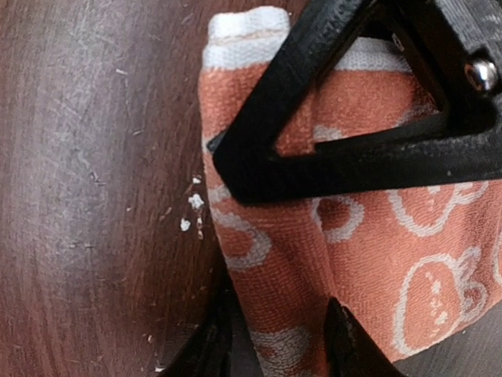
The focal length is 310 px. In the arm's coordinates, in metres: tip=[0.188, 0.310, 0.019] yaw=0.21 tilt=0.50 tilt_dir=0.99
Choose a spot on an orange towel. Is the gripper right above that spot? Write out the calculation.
Orange towel: at (418, 259)
Spot straight below the gripper: (279, 322)
Offset right in the picture ≈ 0.057 m
Offset up in the picture ≈ 0.012 m
Picture right, in the arm's axes = (cos(yaw), sin(yaw)) = (cos(0.21), sin(0.21)) = (0.978, 0.208)
Picture up, in the arm's axes = (-sin(yaw), cos(yaw)) = (-0.208, 0.978)
Move = offset right × picture right + offset up × picture up = 0.057 × (0.978, 0.208) + 0.012 × (-0.208, 0.978) = (0.053, 0.024) m
New position = tip + move = (0.188, 0.310) + (0.053, 0.024) = (0.241, 0.334) m
Distance to move = √(0.053² + 0.024²) = 0.058 m
Lined up (within 0.02 m)? 0.058 ≥ 0.02, so no
